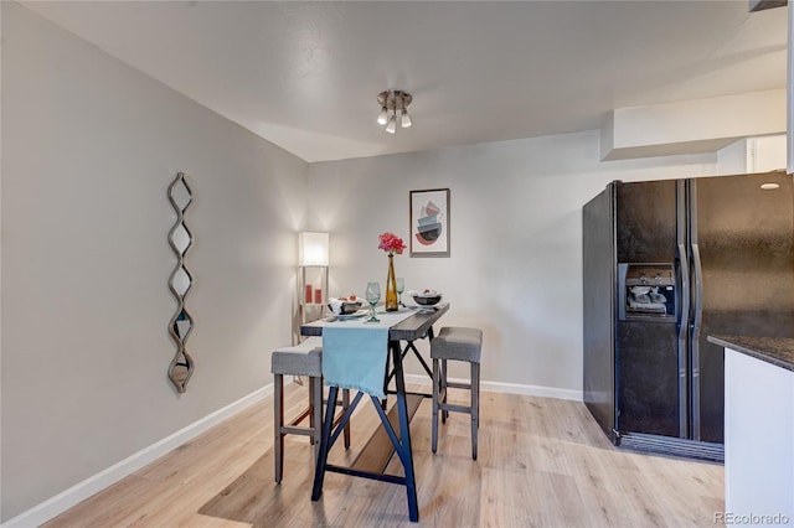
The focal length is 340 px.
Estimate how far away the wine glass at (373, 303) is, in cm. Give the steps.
Opposite edges: (373, 282), (373, 322)
Real size ≈ 23.0 cm
Size in the image = 322 - 282 = 40 px
Depth = focal length × real size / size in the image = 340 × 23.0 / 40 = 195.5 cm
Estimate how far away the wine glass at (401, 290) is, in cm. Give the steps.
Opposite edges: (400, 277), (401, 307)
Real size ≈ 20.7 cm
Size in the image = √((401 - 400)² + (307 - 277)²) = 30 px
Depth = focal length × real size / size in the image = 340 × 20.7 / 30 = 234.6 cm
